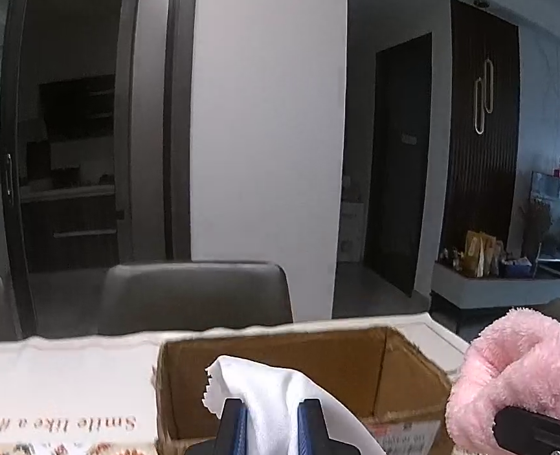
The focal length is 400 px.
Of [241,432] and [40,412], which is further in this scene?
[40,412]

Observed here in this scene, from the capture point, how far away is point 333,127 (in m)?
1.53

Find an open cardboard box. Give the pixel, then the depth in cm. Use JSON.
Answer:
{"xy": [393, 361], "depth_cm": 37.8}

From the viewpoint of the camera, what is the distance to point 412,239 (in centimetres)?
302.5

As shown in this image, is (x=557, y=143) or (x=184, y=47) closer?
(x=184, y=47)

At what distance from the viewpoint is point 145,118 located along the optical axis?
149.7cm

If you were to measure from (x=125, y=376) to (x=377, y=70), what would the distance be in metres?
3.60

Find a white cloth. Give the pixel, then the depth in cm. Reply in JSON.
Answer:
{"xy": [276, 452], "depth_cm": 11.0}

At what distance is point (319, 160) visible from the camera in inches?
60.55

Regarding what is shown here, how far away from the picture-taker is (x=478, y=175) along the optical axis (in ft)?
8.45

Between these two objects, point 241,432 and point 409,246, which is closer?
point 241,432

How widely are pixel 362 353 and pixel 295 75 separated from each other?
4.201ft

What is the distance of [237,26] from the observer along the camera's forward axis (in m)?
1.36

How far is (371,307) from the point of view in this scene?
9.046 feet

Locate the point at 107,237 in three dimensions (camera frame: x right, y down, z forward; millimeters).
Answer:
(-1435, 42, 3128)

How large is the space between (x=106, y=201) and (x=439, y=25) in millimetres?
2934

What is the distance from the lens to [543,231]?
248.7 centimetres

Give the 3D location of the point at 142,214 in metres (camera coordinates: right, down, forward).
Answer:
(-0.562, -0.068, 1.582)

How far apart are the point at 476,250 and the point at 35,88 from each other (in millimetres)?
3742
